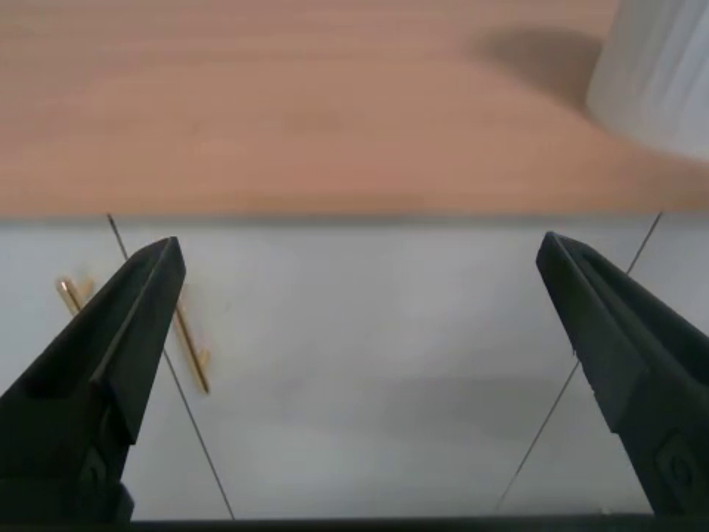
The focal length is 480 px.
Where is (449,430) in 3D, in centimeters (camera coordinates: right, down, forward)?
(11.4, 19.8, 58.4)

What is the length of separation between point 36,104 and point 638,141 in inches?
19.87

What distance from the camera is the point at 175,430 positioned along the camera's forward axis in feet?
1.88

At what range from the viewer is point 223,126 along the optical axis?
1.269 feet

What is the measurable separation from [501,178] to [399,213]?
0.244 ft

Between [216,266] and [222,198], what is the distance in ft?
0.23

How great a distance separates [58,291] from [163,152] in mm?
146

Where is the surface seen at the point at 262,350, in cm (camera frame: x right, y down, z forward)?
(-8.8, 8.0, 45.0)

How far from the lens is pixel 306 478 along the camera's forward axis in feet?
2.25

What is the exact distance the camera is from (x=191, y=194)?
313mm

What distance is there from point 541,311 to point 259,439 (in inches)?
14.74

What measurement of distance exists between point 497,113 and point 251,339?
0.29 m

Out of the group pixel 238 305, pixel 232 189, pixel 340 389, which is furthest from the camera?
pixel 340 389

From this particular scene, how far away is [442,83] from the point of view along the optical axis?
0.46 metres

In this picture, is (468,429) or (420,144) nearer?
(420,144)

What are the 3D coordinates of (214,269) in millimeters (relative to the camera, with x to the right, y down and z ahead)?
(-108, 3, 367)

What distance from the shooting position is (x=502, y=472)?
0.68 meters

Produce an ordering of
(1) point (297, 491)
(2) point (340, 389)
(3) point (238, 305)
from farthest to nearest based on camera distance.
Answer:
(1) point (297, 491) > (2) point (340, 389) > (3) point (238, 305)

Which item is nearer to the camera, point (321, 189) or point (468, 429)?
point (321, 189)

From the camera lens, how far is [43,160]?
0.35m

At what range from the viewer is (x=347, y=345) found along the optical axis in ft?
1.47

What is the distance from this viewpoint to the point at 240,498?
0.75 meters

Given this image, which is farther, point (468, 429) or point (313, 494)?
point (313, 494)
